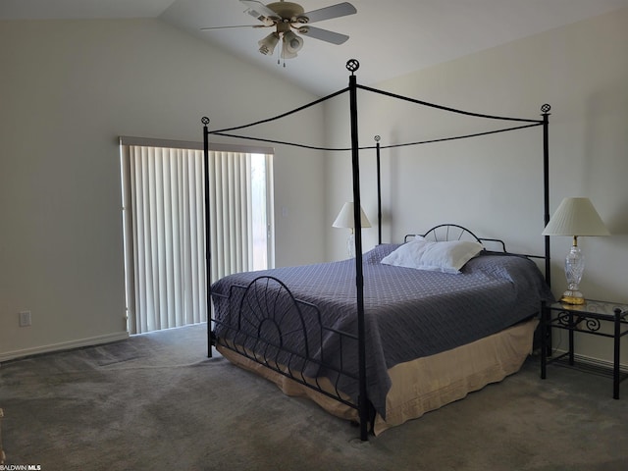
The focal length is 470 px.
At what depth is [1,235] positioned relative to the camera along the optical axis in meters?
3.75

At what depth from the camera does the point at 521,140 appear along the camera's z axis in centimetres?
383

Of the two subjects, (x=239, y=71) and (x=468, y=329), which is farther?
(x=239, y=71)

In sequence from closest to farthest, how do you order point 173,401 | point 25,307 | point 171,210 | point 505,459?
point 505,459, point 173,401, point 25,307, point 171,210

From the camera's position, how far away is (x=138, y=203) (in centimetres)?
447

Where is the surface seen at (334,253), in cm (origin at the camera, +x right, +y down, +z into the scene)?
(25, 23, 580)

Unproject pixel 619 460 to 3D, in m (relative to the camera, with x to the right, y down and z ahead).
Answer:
(1.45, 1.07, 2.22)

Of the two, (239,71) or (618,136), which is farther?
(239,71)

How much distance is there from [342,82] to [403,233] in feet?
5.92

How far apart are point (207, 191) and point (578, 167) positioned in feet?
9.44

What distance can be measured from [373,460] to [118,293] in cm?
302

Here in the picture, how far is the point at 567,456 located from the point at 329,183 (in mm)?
4071

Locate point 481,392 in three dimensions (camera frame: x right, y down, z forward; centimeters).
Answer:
(109, 102, 304)

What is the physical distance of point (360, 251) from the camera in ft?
7.99

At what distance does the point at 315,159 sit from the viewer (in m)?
5.77

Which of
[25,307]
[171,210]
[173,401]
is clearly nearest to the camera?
[173,401]

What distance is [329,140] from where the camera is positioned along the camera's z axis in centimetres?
575

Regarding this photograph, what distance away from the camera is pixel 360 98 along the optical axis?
17.3 feet

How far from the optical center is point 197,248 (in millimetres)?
4848

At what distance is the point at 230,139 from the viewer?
16.5 feet

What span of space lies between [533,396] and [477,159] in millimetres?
2084

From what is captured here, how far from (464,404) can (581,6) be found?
2.83m
